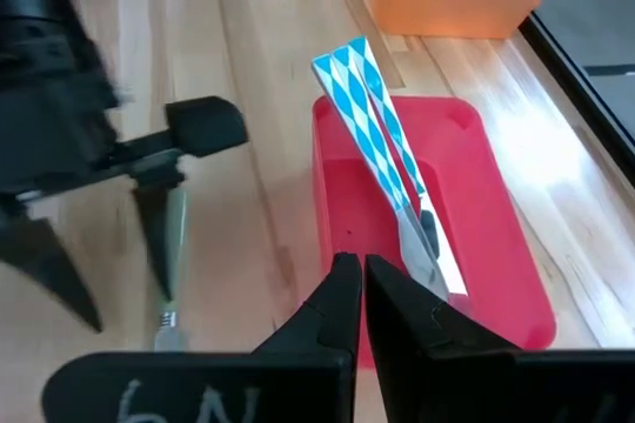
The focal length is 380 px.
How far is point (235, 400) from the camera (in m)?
0.04
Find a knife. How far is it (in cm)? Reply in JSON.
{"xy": [336, 72], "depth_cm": 26.3}
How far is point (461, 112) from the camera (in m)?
0.29
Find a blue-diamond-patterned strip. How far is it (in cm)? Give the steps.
Pixel: (362, 54)
Edge pixels: (355, 38), (421, 194)
Apparent size = sqrt((421 - 355)**2 + (194 - 38)**2) = 169 px
True size ~ 11.9 cm
Depth = focal length * true size / apparent size = 380 * 11.9 / 169 = 26.8 cm
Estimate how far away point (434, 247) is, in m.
0.27
